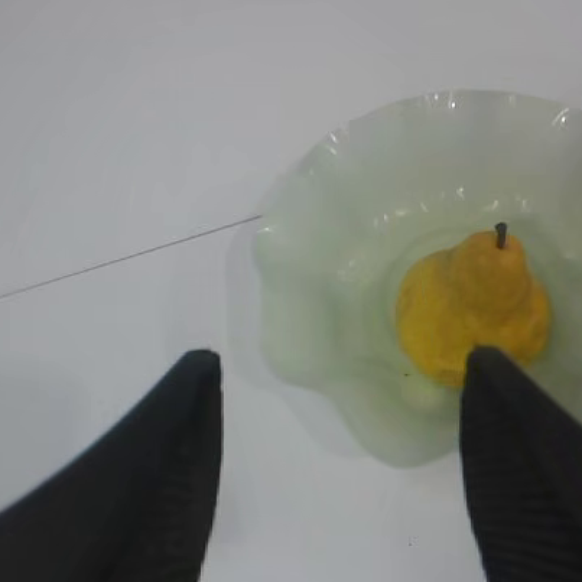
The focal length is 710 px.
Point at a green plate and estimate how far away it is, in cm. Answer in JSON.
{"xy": [327, 214], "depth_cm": 41.6}
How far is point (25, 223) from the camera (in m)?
0.507
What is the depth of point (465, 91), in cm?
42.5
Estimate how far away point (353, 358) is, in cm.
38.8
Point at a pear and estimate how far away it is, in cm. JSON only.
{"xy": [474, 311], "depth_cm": 32.6}
